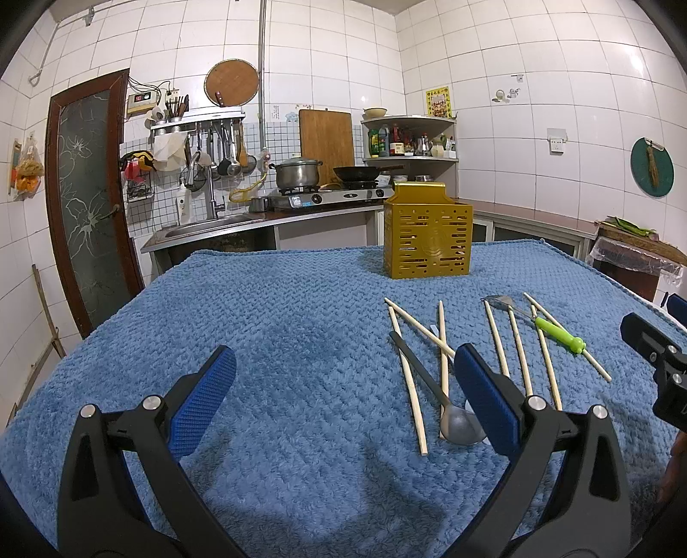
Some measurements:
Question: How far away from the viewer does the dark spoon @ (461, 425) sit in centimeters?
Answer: Looks like 15.7 centimetres.

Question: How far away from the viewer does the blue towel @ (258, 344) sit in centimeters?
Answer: Looks like 28.9 centimetres.

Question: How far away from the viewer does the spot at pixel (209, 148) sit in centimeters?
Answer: Looks like 131.9 centimetres.

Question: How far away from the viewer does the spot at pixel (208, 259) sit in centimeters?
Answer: Looks like 59.6 centimetres.

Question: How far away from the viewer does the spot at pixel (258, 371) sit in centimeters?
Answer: Looks like 24.3 centimetres.

